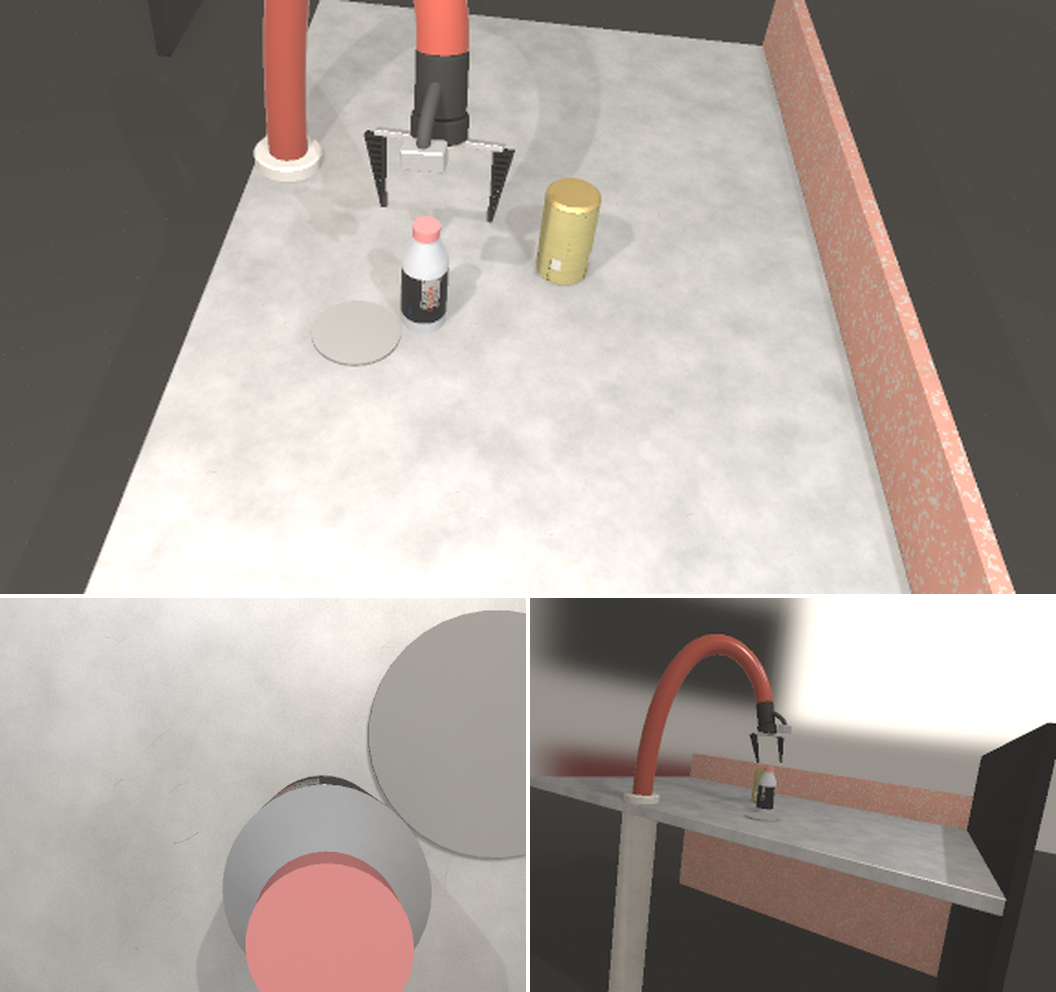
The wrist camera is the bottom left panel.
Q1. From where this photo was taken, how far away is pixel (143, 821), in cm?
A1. Looks like 25 centimeters.

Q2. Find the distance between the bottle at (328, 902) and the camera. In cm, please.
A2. Somewhere near 10 centimeters.

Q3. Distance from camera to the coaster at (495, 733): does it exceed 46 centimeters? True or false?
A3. false

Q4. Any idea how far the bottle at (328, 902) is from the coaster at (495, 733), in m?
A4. The distance is about 0.16 meters.

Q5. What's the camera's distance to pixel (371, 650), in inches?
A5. Close to 9 inches.

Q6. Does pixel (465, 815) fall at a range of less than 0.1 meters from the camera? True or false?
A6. false

